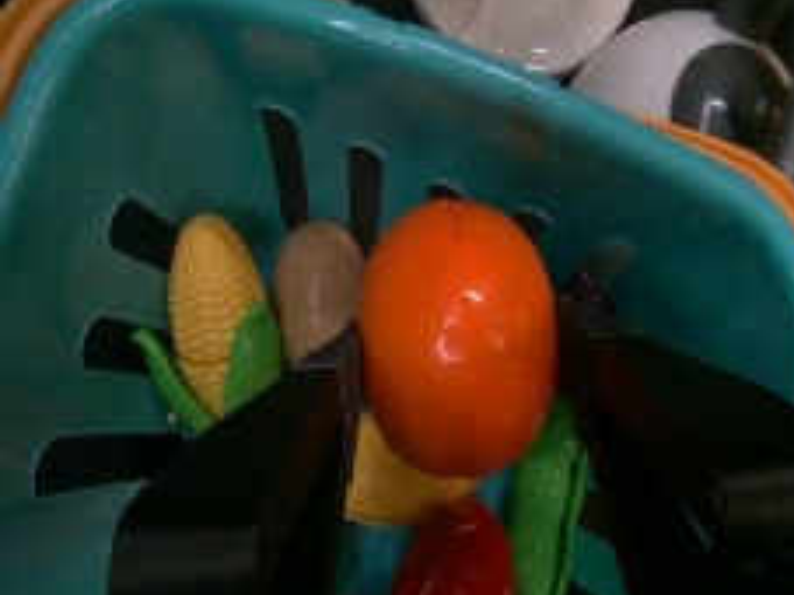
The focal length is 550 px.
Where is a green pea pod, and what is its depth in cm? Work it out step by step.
Pixel: (547, 484)
Endpoints: (507, 512), (576, 523)
Size in pixels = sqrt((576 - 507)^2 + (523 - 512)^2) = 70 px
Real size: about 2.9 cm
Depth = focal length * real size / size in pixels = 550 * 2.9 / 70 = 22.8 cm
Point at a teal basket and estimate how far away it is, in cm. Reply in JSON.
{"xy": [166, 92], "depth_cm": 16.9}
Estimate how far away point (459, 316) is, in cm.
12.9
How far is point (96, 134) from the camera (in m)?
0.157
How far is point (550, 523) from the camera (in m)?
0.231
